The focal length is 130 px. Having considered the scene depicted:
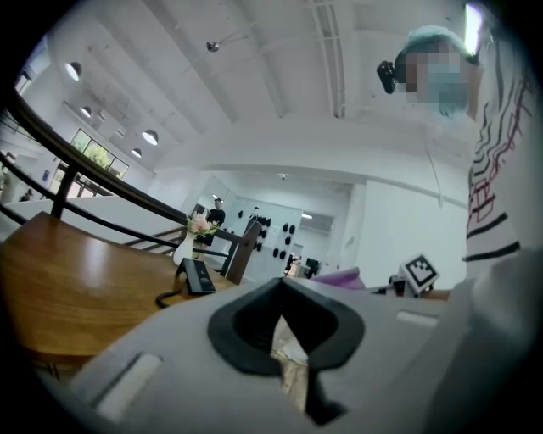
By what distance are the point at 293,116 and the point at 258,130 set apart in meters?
1.037

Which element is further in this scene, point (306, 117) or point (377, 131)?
point (306, 117)

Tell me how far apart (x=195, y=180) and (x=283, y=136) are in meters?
2.935

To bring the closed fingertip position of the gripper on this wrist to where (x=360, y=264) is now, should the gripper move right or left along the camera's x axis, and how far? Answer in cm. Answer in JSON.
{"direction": "right", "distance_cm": 113.6}

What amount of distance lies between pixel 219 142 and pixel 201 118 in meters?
1.556

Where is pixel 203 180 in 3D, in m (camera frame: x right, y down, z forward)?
(-2.374, -1.122, 3.738)

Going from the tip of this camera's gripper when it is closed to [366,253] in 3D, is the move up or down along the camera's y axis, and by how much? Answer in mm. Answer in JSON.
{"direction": "down", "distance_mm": 485}

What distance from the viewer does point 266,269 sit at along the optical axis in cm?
439.0

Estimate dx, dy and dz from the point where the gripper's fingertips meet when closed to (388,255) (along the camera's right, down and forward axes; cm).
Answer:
(156.8, 51.5, 132.5)

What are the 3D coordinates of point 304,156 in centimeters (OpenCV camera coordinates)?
(50.6, -109.6, 221.6)

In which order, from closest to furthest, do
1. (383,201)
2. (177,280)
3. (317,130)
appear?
(177,280), (383,201), (317,130)

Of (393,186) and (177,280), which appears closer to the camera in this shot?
(177,280)

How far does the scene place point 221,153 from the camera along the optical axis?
9.562ft

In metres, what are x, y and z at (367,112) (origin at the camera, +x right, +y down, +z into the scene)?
(2.081, -2.371, 2.077)

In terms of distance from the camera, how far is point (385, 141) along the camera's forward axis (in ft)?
6.575

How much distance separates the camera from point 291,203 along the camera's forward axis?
4.649 m

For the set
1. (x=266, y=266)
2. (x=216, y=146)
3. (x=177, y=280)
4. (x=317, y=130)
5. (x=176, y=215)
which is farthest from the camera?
(x=266, y=266)

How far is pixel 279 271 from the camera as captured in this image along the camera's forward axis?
4285 millimetres

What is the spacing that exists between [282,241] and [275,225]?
0.634 metres

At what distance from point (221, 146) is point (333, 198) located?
3.970m

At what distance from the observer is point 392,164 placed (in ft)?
5.886

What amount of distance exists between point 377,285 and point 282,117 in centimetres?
414.6

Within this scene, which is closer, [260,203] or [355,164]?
[355,164]

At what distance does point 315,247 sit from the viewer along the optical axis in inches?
179.21

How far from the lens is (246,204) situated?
17.159 ft

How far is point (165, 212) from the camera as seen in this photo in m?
0.862

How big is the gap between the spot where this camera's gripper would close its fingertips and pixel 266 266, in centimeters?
469.4
